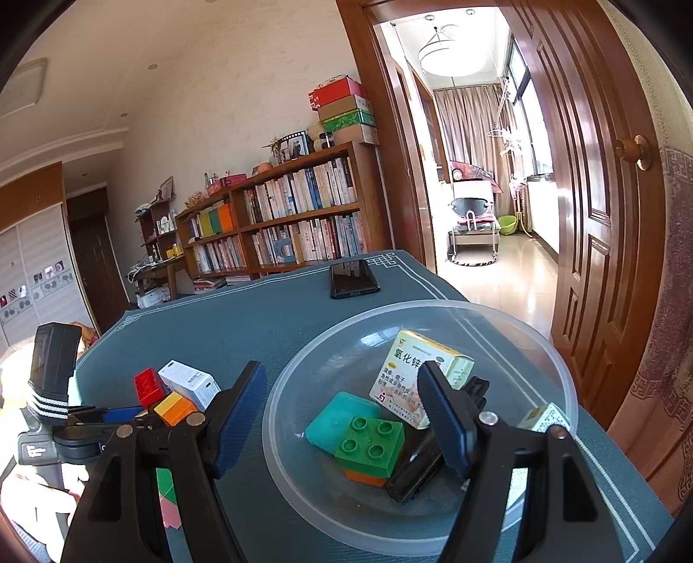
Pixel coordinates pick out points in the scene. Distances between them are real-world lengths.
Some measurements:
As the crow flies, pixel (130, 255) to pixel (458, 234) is four hundred sixty-eight centimetres.
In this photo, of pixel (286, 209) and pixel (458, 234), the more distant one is pixel (458, 234).
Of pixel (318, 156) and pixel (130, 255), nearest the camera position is pixel (318, 156).
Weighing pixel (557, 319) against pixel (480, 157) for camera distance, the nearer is pixel (557, 319).
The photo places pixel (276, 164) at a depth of one hundred thirty-three centimetres.
